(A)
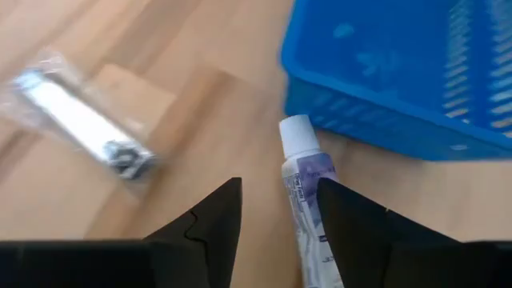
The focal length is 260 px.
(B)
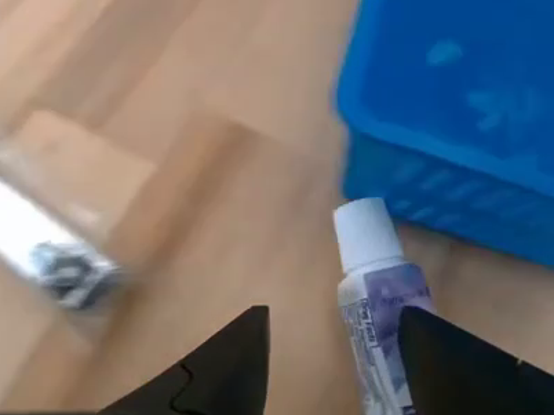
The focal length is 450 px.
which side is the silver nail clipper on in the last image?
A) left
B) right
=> A
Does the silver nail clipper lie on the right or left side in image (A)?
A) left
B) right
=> A
